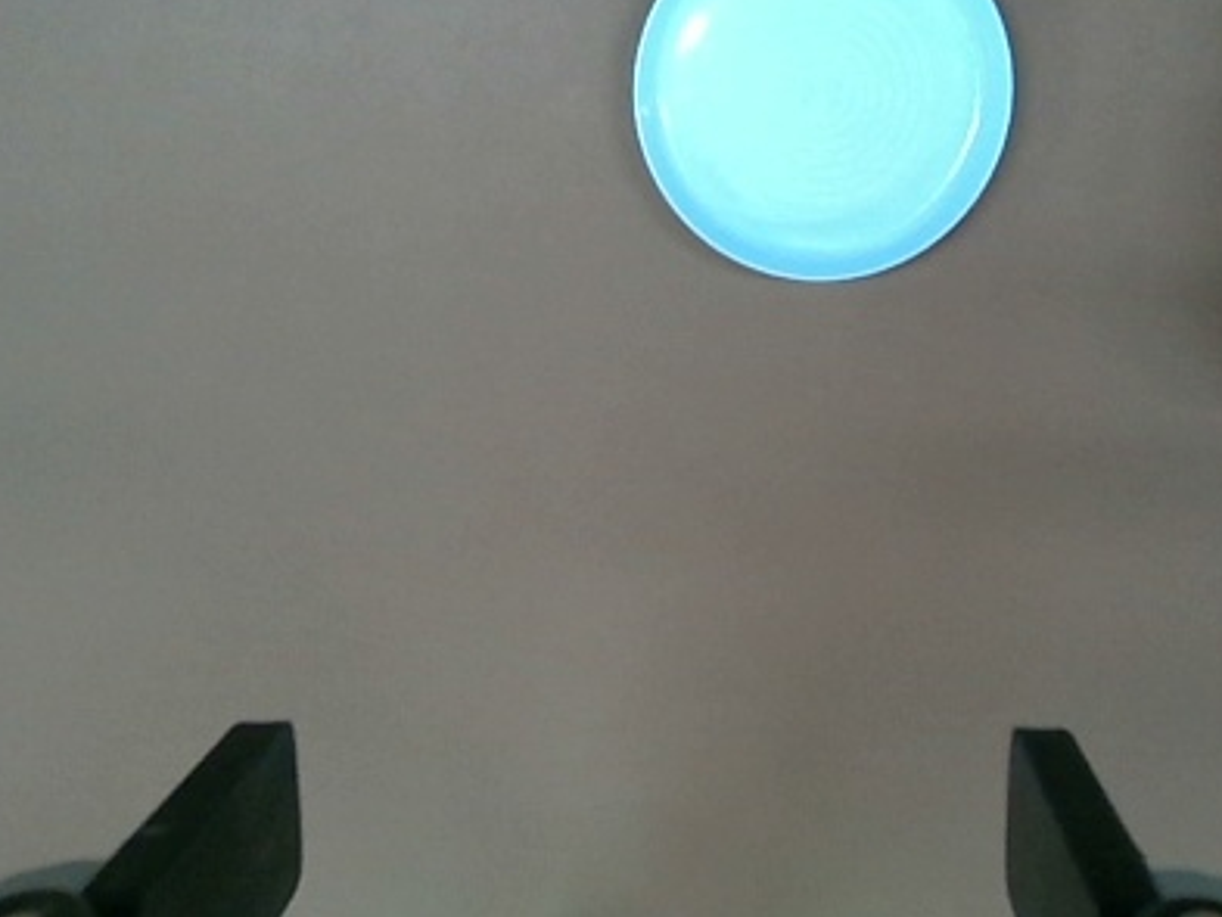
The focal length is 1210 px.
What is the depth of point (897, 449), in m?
0.642
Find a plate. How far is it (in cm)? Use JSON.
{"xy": [825, 69], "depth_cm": 59.9}
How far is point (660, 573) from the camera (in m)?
0.662
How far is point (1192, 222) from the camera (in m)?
0.611
